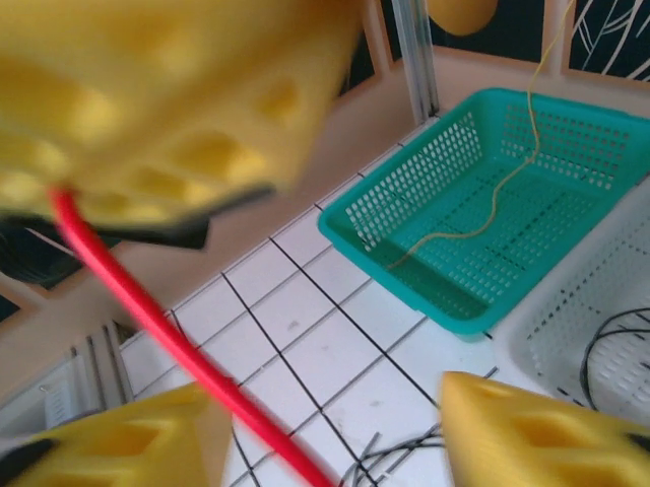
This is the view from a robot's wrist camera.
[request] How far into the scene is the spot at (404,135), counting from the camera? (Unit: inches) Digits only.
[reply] 32.9
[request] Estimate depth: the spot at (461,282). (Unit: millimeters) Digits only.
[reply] 512
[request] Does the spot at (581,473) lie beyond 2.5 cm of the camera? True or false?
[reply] true
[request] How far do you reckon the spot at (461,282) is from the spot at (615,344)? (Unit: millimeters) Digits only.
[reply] 171
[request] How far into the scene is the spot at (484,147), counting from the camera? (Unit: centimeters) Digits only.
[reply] 63.1
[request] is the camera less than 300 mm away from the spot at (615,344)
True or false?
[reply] false
